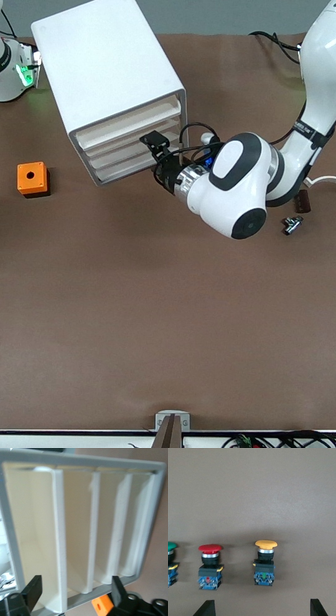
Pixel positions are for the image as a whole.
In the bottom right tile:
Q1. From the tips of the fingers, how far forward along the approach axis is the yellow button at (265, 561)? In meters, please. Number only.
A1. 0.136

